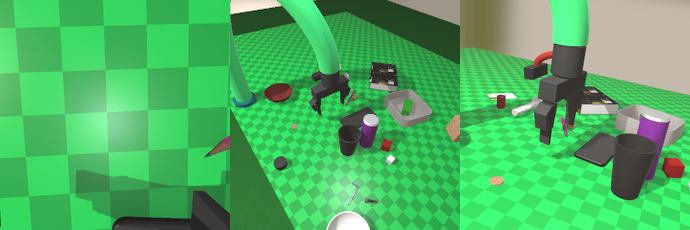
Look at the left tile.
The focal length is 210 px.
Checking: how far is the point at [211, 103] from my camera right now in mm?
Close to 165 mm.
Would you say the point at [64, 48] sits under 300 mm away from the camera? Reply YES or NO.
YES
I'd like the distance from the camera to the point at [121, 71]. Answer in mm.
Estimated at 155 mm.
